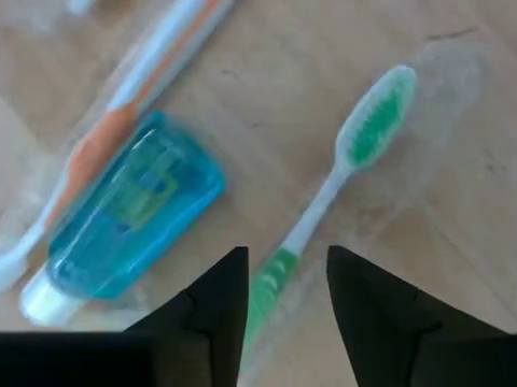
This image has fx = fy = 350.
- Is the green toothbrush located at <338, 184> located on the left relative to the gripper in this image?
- No.
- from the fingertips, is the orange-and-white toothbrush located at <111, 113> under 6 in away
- Yes.
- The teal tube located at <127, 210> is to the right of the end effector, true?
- No.
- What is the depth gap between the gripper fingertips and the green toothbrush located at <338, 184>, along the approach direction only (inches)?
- 0.7 in.
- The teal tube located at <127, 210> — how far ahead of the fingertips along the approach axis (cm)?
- 2.0 cm.
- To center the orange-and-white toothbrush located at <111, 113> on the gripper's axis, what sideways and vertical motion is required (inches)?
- Left by 2.5 in, up by 1.6 in.
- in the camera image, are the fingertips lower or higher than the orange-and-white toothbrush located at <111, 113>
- Lower.
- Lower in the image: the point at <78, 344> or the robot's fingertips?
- The point at <78, 344>.
